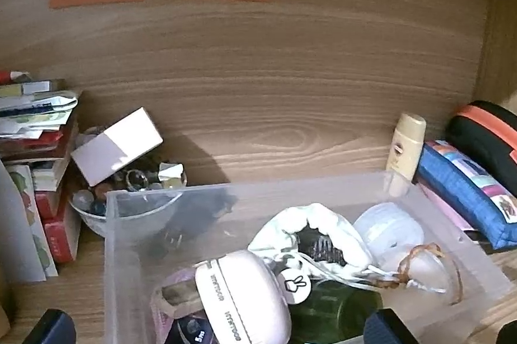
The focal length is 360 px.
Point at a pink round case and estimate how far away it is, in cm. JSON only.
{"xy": [242, 302], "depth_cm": 16.8}
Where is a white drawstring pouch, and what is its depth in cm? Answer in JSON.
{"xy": [309, 235], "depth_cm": 21.4}
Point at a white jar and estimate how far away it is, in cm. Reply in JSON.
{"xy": [388, 229], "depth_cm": 26.4}
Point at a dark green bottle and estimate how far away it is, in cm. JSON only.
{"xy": [329, 311], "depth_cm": 18.5}
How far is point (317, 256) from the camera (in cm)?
21.2
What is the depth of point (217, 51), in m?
0.327
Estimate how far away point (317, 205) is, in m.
0.217
